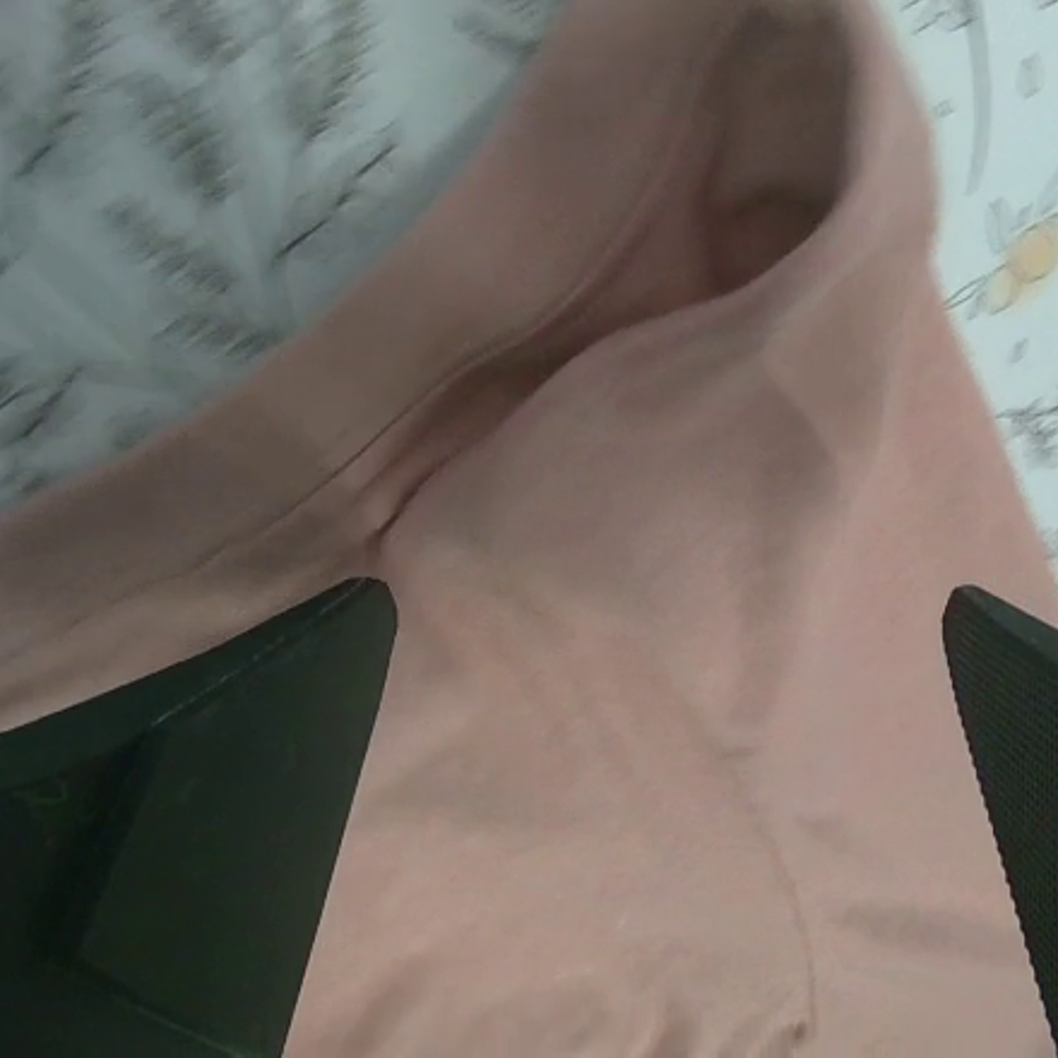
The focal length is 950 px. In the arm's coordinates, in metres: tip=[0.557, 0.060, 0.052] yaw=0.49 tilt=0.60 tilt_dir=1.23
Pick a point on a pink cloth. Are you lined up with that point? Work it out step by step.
Pink cloth: at (648, 426)
Going straight down, the gripper lands at: (610, 545)
Offset right in the picture ≈ 0.008 m
Offset up in the picture ≈ 0.021 m
Picture right, in the arm's axes = (cos(yaw), sin(yaw)) = (cos(0.49), sin(0.49)) = (0.882, 0.471)
Picture up, in the arm's axes = (-sin(yaw), cos(yaw)) = (-0.471, 0.882)
Move = offset right × picture right + offset up × picture up = 0.008 × (0.882, 0.471) + 0.021 × (-0.471, 0.882) = (-0.003, 0.022) m
New position = tip + move = (0.557, 0.060) + (-0.003, 0.022) = (0.554, 0.082) m
Length of the move = √((-0.003)² + 0.022²) = 0.022 m
Lined up (within 0.02 m)? 0.022 ≥ 0.02, so no
